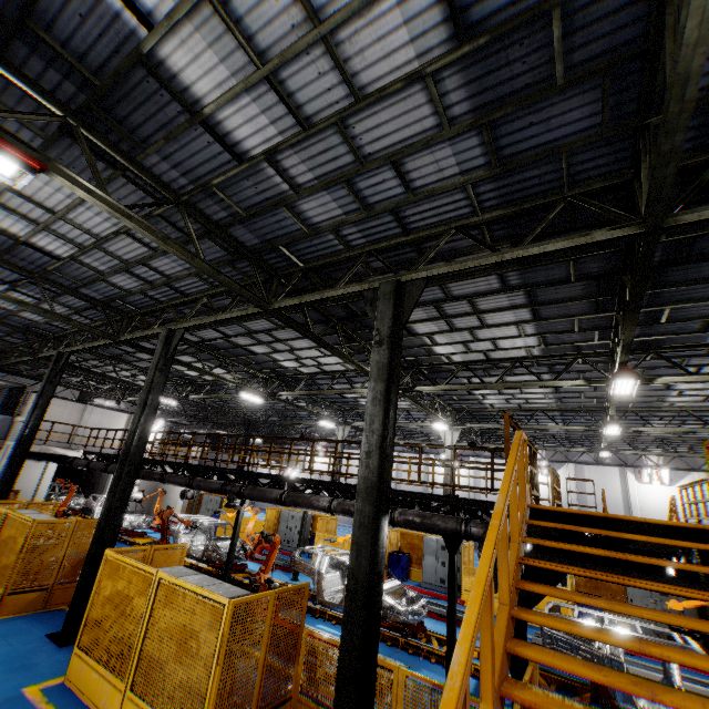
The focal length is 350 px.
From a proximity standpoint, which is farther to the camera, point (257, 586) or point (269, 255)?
point (257, 586)

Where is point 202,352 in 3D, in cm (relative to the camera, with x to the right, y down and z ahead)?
(-716, -8, 1666)

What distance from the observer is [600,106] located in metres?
4.67

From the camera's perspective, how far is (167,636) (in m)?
6.04

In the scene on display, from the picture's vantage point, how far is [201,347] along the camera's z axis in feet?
51.9

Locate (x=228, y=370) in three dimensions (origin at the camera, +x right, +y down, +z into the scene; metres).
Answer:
(-6.84, 0.87, 19.30)

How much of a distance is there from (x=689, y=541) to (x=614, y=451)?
22.5 m

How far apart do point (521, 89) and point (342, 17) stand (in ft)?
7.84

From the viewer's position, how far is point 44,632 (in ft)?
27.9

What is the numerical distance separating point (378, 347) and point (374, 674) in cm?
490

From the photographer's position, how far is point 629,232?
17.0ft

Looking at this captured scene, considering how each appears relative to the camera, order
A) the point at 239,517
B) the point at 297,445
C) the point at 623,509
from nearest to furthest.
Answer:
1. the point at 239,517
2. the point at 623,509
3. the point at 297,445

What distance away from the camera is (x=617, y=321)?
30.2 ft

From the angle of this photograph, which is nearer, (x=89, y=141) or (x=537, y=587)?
(x=537, y=587)

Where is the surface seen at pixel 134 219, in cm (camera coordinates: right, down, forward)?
(-393, -241, 634)

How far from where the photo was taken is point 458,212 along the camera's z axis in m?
6.68

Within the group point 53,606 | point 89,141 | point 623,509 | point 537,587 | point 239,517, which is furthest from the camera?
point 623,509

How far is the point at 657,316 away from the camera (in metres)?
9.22

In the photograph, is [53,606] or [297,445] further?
[297,445]

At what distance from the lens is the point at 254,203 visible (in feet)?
23.3

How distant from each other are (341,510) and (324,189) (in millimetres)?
8571

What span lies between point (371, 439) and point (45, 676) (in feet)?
26.1

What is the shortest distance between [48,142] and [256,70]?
4316mm
